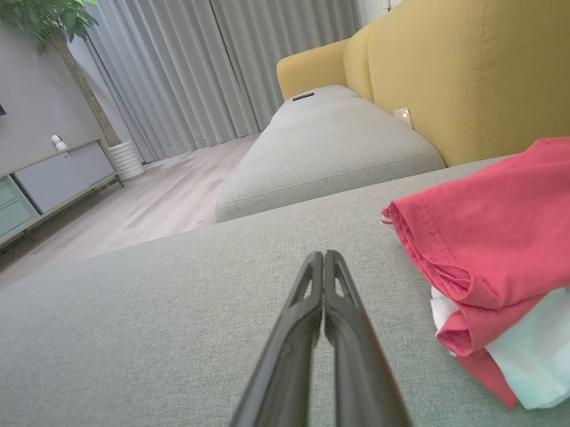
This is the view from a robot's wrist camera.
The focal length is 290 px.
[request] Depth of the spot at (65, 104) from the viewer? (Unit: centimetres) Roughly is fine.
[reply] roughly 315 centimetres
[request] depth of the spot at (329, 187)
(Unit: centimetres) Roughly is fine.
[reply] roughly 65 centimetres
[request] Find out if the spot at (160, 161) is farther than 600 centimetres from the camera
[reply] no
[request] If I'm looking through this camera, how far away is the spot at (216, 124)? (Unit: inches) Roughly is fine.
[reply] roughly 153 inches
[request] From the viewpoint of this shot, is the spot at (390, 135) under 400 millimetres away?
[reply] no
